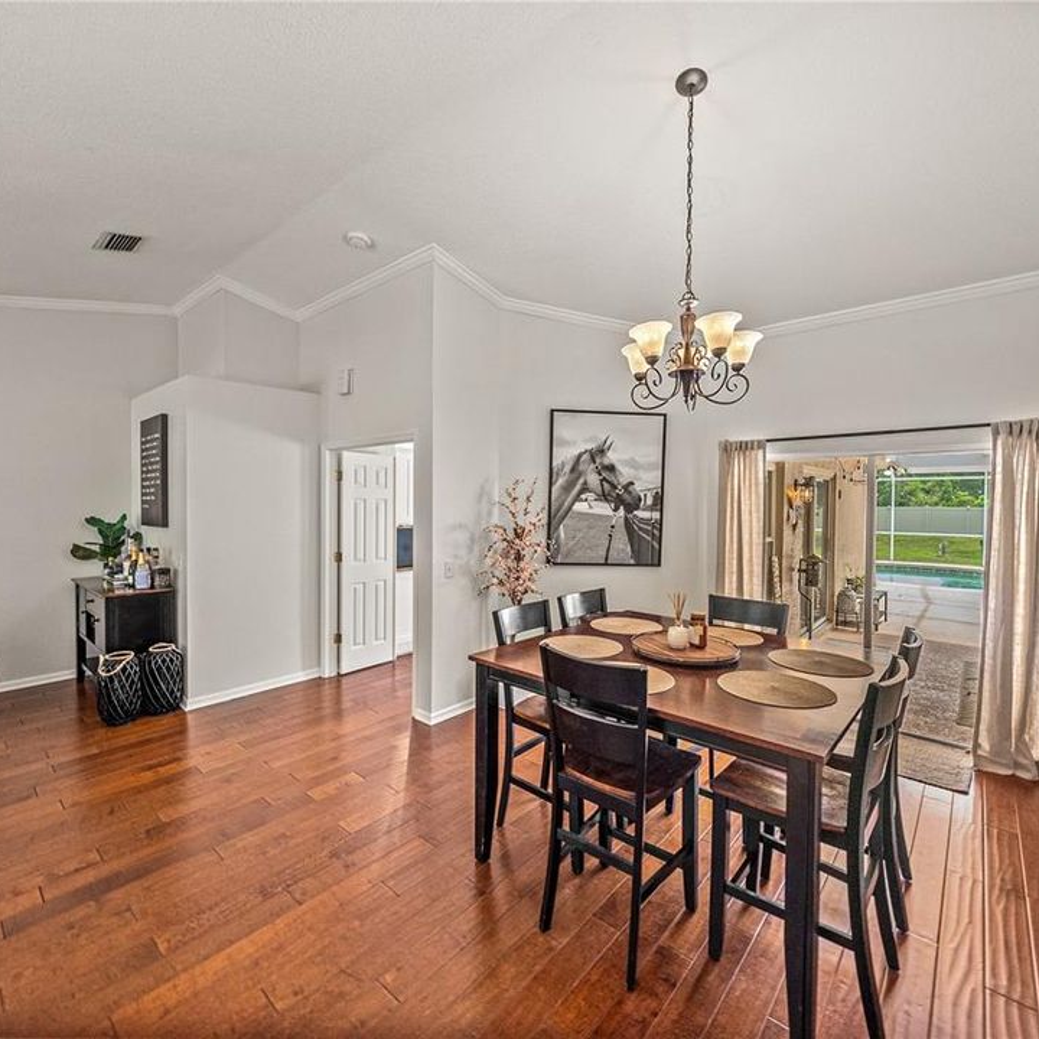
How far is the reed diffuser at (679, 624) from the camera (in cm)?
241.8
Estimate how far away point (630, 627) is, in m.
2.914
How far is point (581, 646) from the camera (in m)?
2.498
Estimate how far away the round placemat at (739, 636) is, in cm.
270.6
